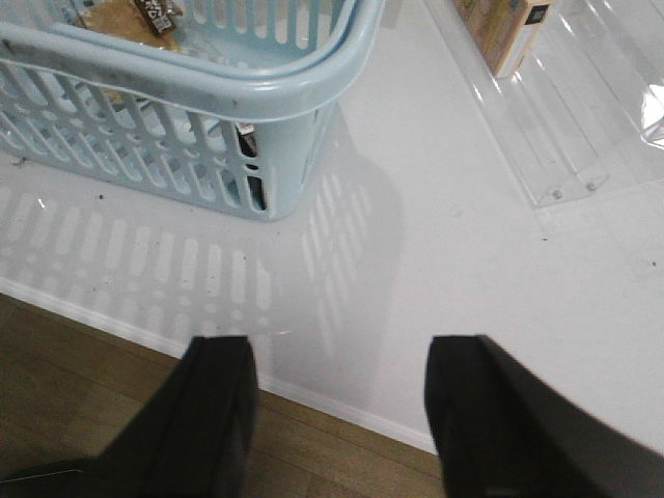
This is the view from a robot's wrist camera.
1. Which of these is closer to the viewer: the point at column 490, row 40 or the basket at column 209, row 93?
the basket at column 209, row 93
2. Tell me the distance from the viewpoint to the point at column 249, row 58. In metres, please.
0.478 m
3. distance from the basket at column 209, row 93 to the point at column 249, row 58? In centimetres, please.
27.1 cm
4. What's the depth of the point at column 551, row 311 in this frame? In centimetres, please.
38.8 cm
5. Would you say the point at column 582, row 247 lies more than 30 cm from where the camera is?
yes
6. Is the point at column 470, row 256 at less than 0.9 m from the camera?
yes
